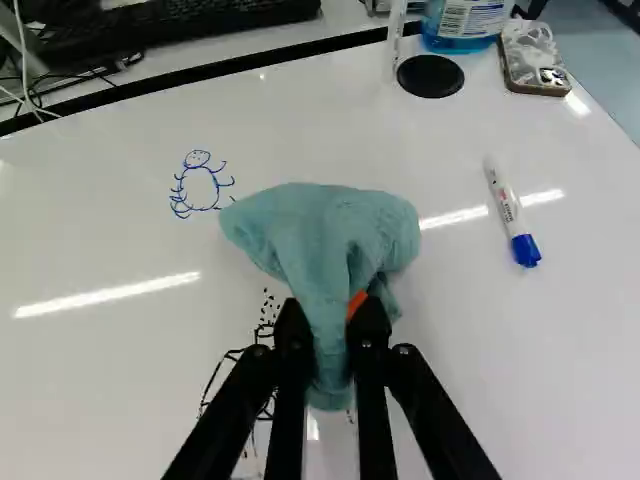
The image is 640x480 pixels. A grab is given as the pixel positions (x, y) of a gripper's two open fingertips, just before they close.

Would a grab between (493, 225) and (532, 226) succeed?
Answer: Yes

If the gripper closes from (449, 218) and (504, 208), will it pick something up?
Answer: No

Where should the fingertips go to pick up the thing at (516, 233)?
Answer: [[489, 212], [525, 211]]

